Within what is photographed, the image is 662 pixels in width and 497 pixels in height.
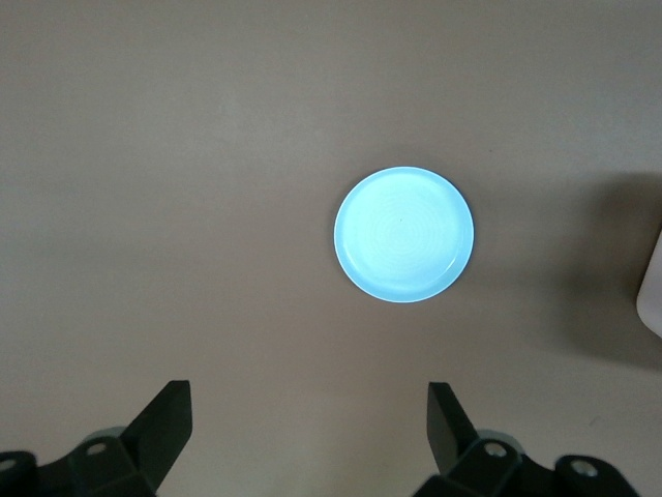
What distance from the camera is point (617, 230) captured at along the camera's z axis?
52.2cm

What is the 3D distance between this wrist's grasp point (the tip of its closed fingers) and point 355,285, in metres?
0.422

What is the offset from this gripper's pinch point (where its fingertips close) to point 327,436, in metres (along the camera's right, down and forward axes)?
(-0.001, 0.233, 0.478)

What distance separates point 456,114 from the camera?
51.7cm

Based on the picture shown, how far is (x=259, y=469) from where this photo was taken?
672 millimetres

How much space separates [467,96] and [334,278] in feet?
0.985

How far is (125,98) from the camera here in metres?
0.568

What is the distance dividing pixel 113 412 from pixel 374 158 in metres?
0.611

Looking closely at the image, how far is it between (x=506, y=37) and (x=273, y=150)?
32.9 cm

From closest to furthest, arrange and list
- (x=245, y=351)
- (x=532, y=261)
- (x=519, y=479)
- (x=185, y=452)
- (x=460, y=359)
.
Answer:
(x=519, y=479), (x=532, y=261), (x=460, y=359), (x=245, y=351), (x=185, y=452)

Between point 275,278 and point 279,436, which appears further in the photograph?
point 279,436

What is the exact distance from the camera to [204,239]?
59.8 cm

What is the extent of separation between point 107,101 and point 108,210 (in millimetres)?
158

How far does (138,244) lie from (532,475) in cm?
62.5

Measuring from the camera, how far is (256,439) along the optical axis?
661mm

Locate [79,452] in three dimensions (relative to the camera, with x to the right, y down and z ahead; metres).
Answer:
(-0.066, 0.052, 0.103)

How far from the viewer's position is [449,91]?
1.682 ft

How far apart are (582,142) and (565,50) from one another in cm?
11.4

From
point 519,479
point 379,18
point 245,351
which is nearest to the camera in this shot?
point 519,479

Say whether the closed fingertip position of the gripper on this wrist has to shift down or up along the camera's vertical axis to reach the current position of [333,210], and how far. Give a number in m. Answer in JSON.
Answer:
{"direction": "up", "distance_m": 0.121}

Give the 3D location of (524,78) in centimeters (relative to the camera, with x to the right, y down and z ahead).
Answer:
(23.9, -21.9, 49.8)

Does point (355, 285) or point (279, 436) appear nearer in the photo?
point (355, 285)

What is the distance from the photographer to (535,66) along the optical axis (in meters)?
0.494

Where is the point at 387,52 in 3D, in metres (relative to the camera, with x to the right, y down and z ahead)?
(0.068, -0.258, 0.512)

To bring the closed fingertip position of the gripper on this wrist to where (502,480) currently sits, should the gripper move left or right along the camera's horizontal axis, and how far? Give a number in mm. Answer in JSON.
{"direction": "right", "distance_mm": 50}

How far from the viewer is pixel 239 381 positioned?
64.2cm
